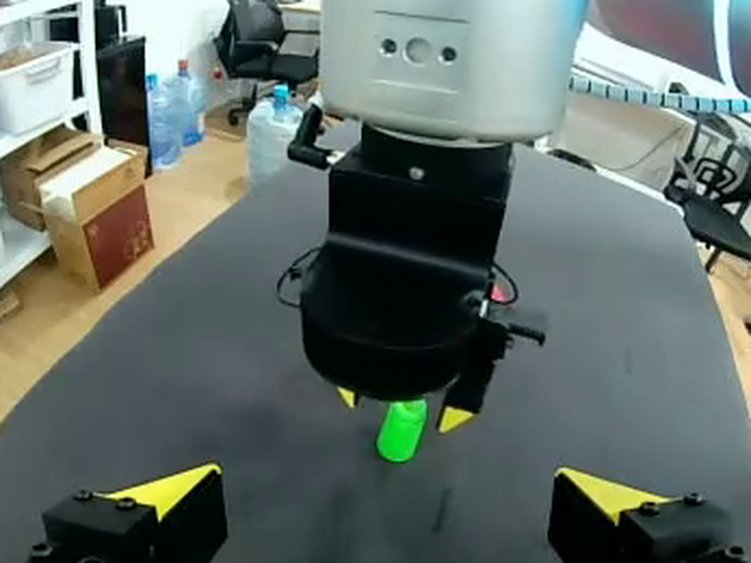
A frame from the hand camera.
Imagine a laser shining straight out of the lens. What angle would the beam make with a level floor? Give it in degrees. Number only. 38
